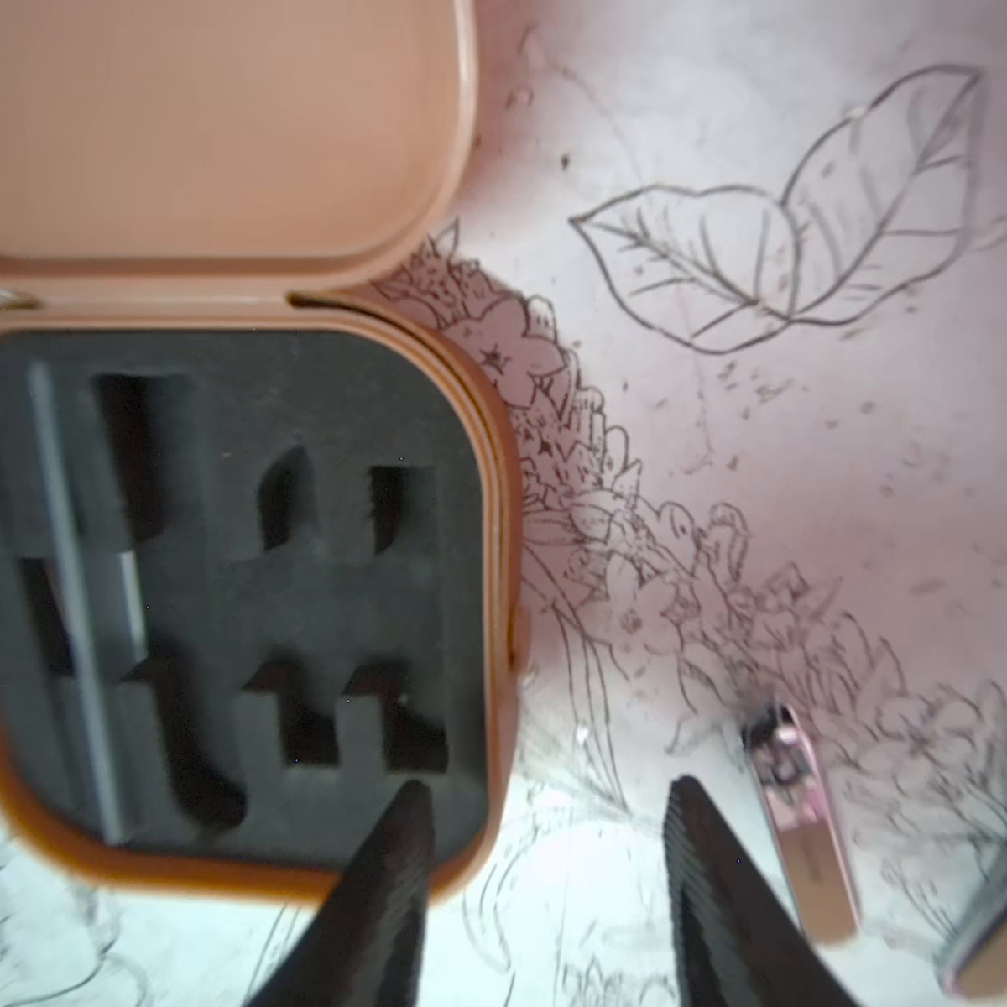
[request] gripper aperture needed for the metal nail clipper near (776, 743) in inches? Reply in plain English.
[reply] 0.5 inches
